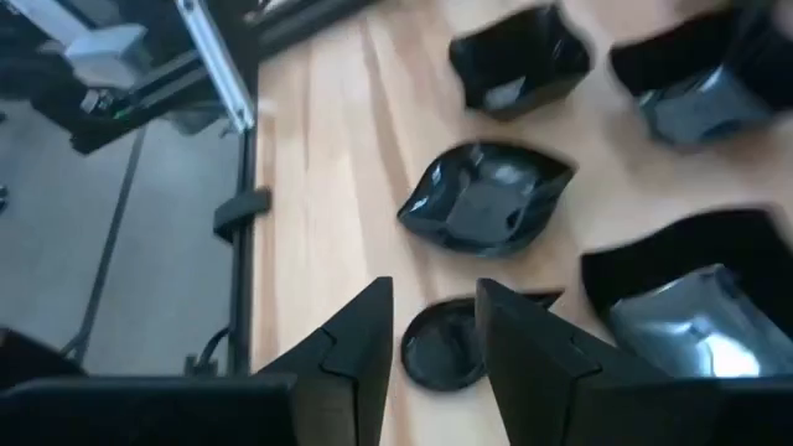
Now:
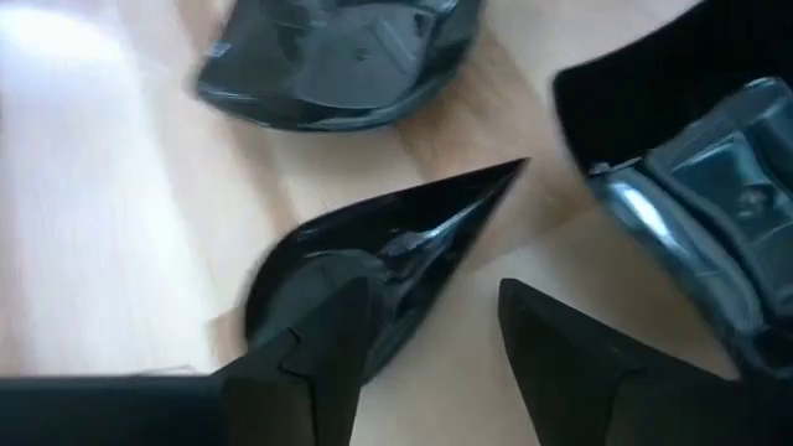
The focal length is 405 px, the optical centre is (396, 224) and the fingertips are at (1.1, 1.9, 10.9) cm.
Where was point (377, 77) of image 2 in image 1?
[492, 226]
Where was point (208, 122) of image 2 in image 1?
[394, 232]
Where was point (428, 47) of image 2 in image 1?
[523, 216]
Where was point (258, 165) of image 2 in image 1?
[419, 261]
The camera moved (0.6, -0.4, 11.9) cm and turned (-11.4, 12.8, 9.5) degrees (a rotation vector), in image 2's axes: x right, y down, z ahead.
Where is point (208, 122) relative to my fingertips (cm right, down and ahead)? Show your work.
Match in image 1: (394, 232)
Lens distortion: small
With the camera's turn undone = (394, 232) rotated by (11.4, -12.8, -9.5) degrees = (296, 158)
Parallax in x = 296 − 208 = 88 px
Pixels from centre = 296 − 396 = -100 px
Depth = (focal length × move right − pixels from centre × move ahead) / parallax = (405 × 0.6 − (-100) × 11.9) / 88 = (243 − (-1190)) / 88 = 1433 / 88 = 16.3 cm
Right of the camera = (x − centre x) × depth / focal length = (208 − 396) × 16.3 / 405 = -7.6 cm
Down from the camera = (y − centre y) × depth / focal length = (122 − 224) × 16.3 / 405 = -4.1 cm
Offset = (right, down, depth) − fingertips = (-7.6, -4.1, 16.3) − (1.1, 1.9, 10.9) = (-8.7, -6.0, 5.4) cm
Would the fingertips close on that exact spot? no
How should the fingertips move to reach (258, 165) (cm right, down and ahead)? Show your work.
Match in image 1: (419, 261)
Lens distortion: small
With the camera's turn undone = (419, 261) rotated by (11.4, -12.8, -9.5) degrees = (327, 183)
Parallax in x = 327 − 258 = 69 px
Pixels from centre = 327 − 396 = -69 px
Depth = (focal length × move right − pixels from centre × move ahead) / parallax = (405 × 0.6 − (-69) × 11.9) / 69 = (243 − (-821.1)) / 69 = 1064.1 / 69 = 15.4 cm
Right of the camera = (x − centre x) × depth / focal length = (258 − 396) × 15.4 / 405 = -5.2 cm
Down from the camera = (y − centre y) × depth / focal length = (165 − 224) × 15.4 / 405 = -2.2 cm
Offset = (right, down, depth) − fingertips = (-5.2, -2.2, 15.4) − (1.1, 1.9, 10.9) = (-6.3, -4.1, 4.5) cm
Would the fingertips close on that exact spot? no
